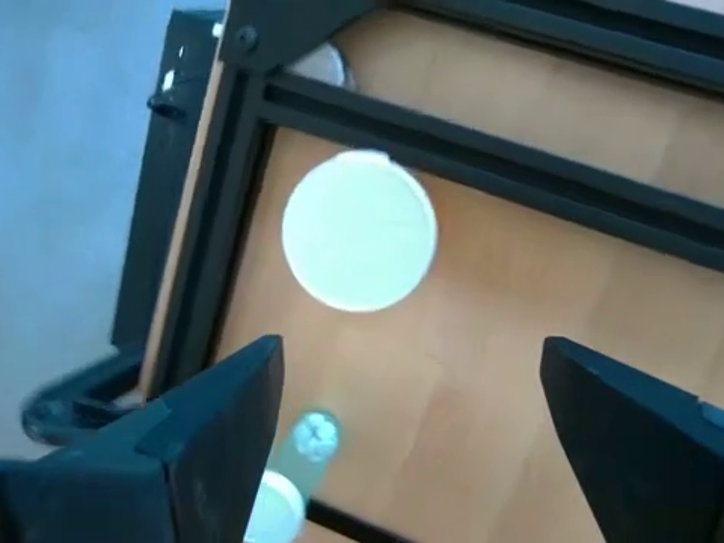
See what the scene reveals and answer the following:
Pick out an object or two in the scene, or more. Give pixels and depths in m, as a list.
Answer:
- white-capped bottle (359,231): 0.137 m

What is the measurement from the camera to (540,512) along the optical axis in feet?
0.668

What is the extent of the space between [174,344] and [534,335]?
0.157 metres

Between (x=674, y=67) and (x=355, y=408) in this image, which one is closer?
(x=674, y=67)

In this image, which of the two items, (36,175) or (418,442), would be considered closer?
(418,442)

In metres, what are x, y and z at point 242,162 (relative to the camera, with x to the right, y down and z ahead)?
(-0.049, -0.045, 0.199)

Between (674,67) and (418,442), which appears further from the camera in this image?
(418,442)

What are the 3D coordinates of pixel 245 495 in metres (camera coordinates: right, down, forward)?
(-0.020, 0.038, 0.083)

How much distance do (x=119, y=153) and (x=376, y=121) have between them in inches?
45.73

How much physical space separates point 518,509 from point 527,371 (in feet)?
0.205

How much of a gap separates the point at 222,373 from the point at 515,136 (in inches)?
5.88

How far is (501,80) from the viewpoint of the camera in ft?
0.597

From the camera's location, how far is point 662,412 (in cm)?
6.9

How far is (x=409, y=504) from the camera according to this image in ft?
0.726

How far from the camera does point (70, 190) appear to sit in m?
1.232

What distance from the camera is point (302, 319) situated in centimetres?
22.1

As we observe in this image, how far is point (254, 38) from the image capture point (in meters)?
0.179

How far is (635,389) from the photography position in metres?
0.076
